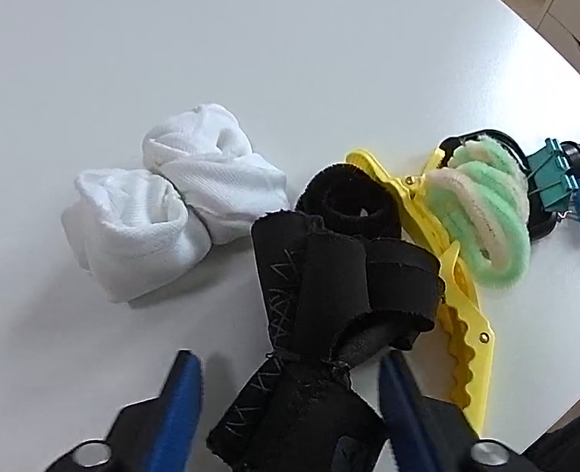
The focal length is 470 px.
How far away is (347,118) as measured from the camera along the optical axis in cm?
18.5

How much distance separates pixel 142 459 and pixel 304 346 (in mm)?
48

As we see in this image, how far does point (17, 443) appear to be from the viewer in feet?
0.382

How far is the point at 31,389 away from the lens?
0.125 m

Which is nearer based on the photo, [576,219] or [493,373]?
[493,373]

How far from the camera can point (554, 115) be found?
0.202 meters

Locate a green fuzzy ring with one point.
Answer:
(483, 209)

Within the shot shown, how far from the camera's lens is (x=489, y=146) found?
0.492 ft

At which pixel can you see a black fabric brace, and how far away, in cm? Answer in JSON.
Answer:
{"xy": [322, 344], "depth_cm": 10.8}

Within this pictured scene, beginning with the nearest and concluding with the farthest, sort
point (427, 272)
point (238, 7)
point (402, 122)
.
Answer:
point (427, 272) → point (402, 122) → point (238, 7)

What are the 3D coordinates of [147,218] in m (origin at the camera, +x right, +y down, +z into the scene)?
(-0.036, -0.005, 0.114)

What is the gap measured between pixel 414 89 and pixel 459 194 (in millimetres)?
81

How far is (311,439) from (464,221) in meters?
0.083

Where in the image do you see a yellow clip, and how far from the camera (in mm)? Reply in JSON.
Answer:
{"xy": [460, 314], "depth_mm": 135}

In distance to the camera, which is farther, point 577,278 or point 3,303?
point 577,278

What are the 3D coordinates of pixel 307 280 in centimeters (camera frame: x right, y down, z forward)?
(0.4, 1.1, 11.3)

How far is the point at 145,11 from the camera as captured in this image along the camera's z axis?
21.1 cm

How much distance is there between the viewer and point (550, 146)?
0.506 ft

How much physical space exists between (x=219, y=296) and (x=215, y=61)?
0.355 ft

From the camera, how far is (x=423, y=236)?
0.149 m
